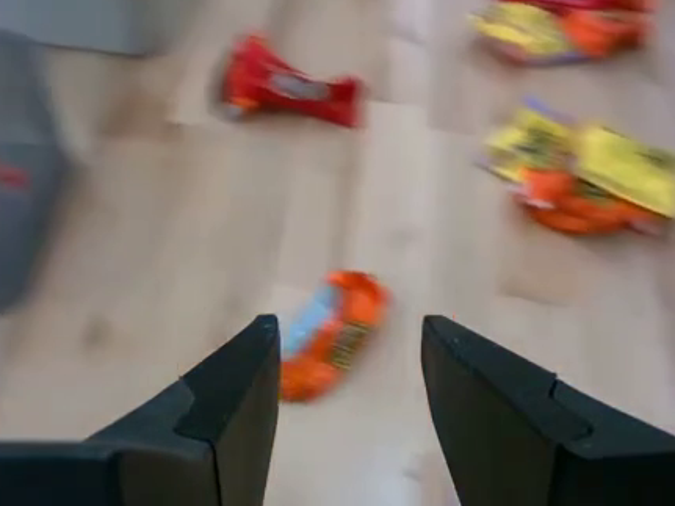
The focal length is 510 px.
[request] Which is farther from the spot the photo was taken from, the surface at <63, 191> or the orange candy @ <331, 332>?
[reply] the surface at <63, 191>
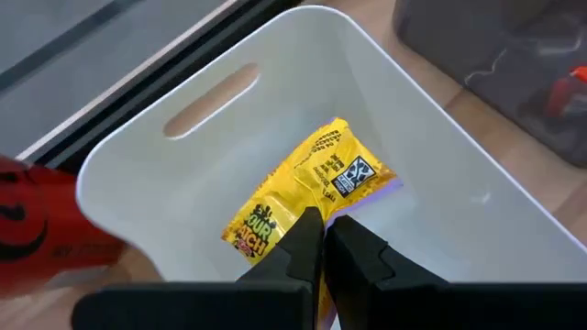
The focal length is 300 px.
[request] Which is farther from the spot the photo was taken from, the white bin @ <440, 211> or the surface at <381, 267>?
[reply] the white bin @ <440, 211>
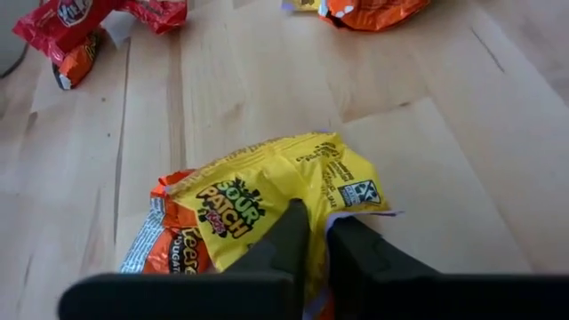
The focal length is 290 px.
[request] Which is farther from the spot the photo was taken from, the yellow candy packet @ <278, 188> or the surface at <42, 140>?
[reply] the surface at <42, 140>
